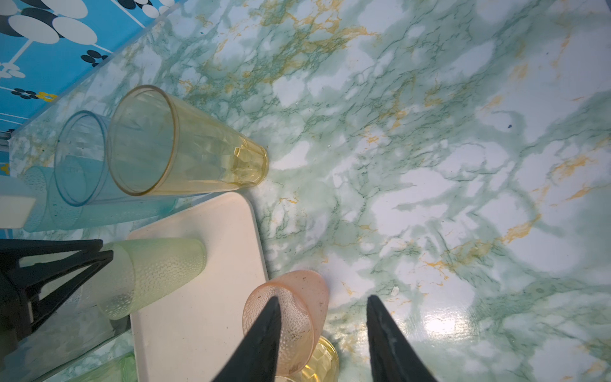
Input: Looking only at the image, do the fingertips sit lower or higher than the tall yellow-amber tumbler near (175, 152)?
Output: lower
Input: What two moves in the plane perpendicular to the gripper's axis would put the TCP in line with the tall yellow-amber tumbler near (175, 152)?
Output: left: 10.7 centimeters / up: 3.7 centimeters
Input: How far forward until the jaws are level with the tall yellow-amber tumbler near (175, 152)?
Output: 9.1 centimeters
